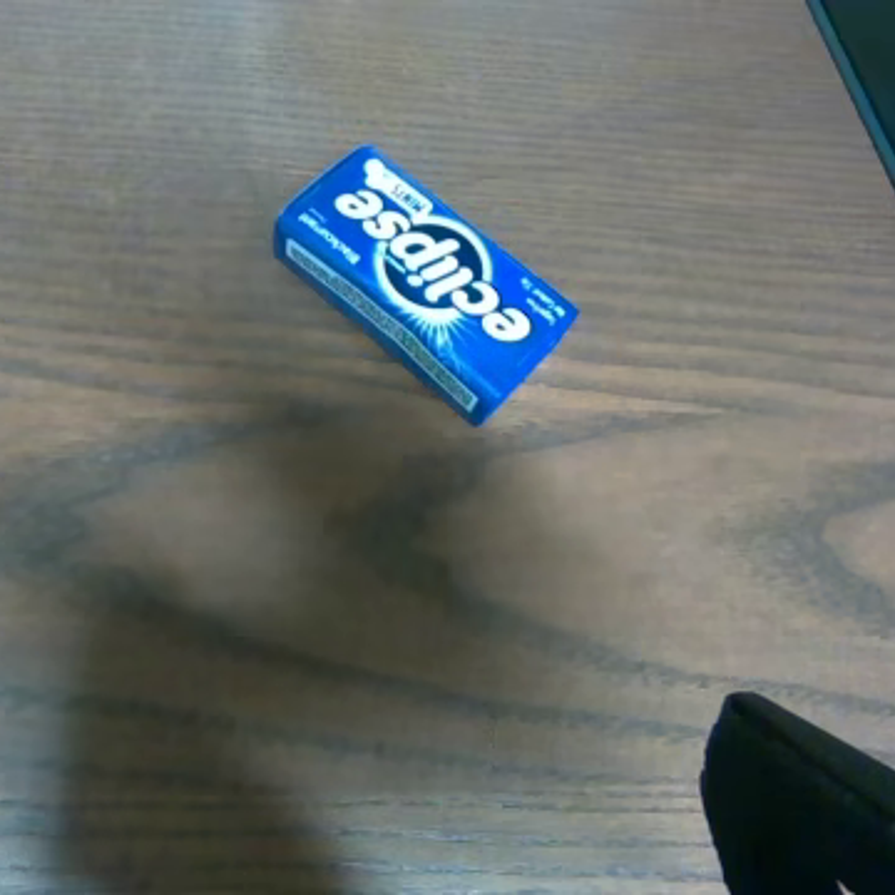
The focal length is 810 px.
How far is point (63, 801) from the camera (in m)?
0.181
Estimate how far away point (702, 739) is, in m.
0.195
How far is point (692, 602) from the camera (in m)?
0.207
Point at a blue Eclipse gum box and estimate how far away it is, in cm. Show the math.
Pixel: (413, 274)
Endpoints: (313, 184), (531, 372)
Apparent size = sqrt((531 - 313)^2 + (372 - 184)^2) = 288 px
Actual size: about 7.7 cm
Distance = focal length * actual size / apparent size = 810 * 7.7 / 288 = 21.7 cm
